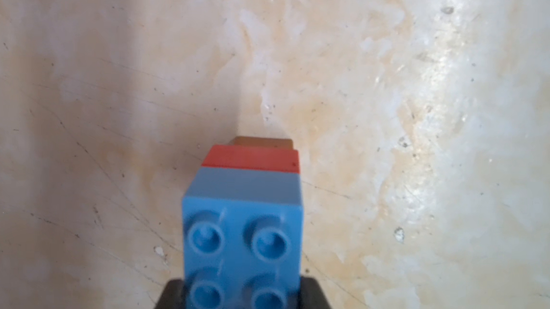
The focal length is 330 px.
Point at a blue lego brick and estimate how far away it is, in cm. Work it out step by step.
Location: (242, 207)
Endpoints: (189, 286), (298, 286)
Apparent size = 298 − 189 = 109 px
True size ≈ 2.9 cm
Distance = focal length × true size ÷ apparent size = 330 × 2.9 ÷ 109 = 8.8 cm
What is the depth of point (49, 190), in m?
0.208
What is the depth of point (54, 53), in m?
0.187
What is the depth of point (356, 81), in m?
0.165
